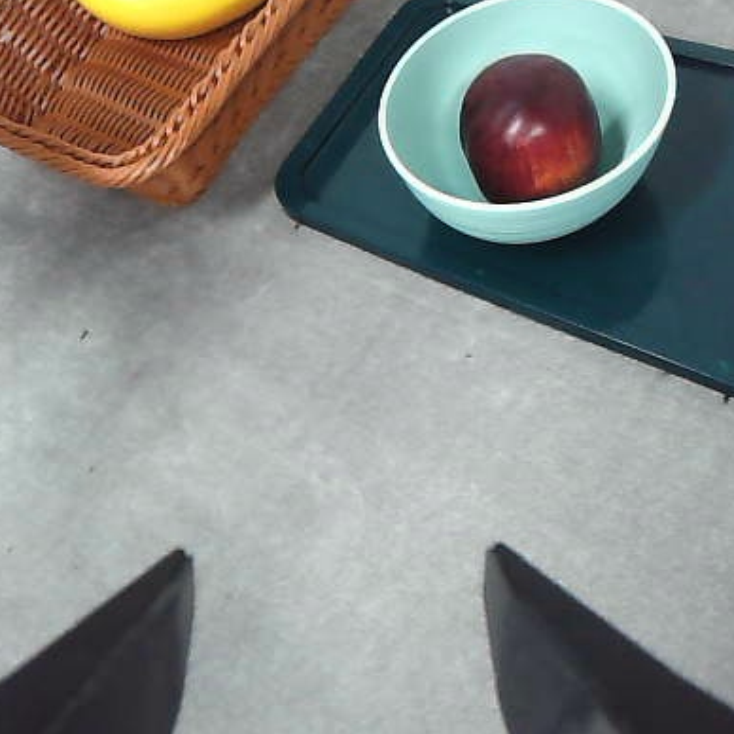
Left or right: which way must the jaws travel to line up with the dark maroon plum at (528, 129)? right
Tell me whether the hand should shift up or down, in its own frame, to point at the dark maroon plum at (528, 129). up
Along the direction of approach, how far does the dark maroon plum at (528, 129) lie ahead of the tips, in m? ~0.255 metres
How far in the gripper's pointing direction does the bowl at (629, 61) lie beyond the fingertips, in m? ~0.281 metres
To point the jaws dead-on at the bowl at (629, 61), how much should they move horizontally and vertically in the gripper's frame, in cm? right: 12.4 centimetres; up: 6.3 centimetres
